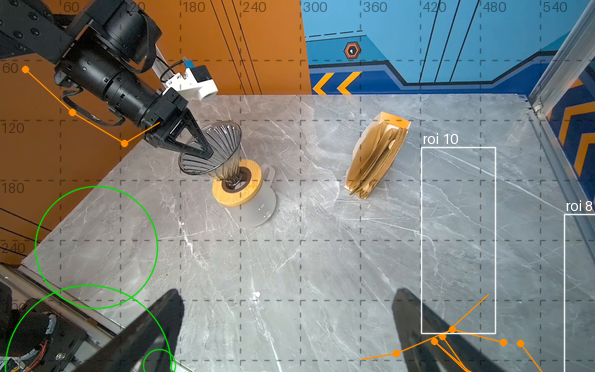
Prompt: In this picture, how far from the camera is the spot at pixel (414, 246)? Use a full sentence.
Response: The picture puts the spot at pixel (414, 246) at a depth of 35.6 centimetres.

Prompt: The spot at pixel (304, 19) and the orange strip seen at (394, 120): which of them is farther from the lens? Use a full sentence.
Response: Of the spot at pixel (304, 19) and the orange strip seen at (394, 120), the one farther from the camera is the spot at pixel (304, 19).

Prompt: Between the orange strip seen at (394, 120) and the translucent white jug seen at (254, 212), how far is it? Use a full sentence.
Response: From the translucent white jug seen at (254, 212) to the orange strip seen at (394, 120) it is 30.9 centimetres.

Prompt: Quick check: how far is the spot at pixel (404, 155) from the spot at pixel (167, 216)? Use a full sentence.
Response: The direct distance between the spot at pixel (404, 155) and the spot at pixel (167, 216) works out to 58.1 centimetres.

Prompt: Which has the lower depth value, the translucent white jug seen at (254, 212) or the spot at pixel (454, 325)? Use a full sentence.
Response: Looking at the translucent white jug seen at (254, 212) and the spot at pixel (454, 325), what sits nearer the lens is the spot at pixel (454, 325).

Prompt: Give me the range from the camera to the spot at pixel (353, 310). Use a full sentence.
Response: From the look of it, the spot at pixel (353, 310) is 32.1 centimetres from the camera.

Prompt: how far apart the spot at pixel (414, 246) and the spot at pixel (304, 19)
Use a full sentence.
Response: From the spot at pixel (414, 246) to the spot at pixel (304, 19) it is 59.3 centimetres.

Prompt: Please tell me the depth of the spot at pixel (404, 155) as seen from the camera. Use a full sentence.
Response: The spot at pixel (404, 155) appears at a camera distance of 47.4 centimetres.

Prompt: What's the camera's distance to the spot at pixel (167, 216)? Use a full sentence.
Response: From the look of it, the spot at pixel (167, 216) is 51.5 centimetres from the camera.

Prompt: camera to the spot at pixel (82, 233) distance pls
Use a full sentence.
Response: The spot at pixel (82, 233) is at a depth of 54.1 centimetres.

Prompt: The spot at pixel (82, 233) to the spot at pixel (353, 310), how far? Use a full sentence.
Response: distance from the spot at pixel (82, 233) to the spot at pixel (353, 310) is roughly 67.4 centimetres

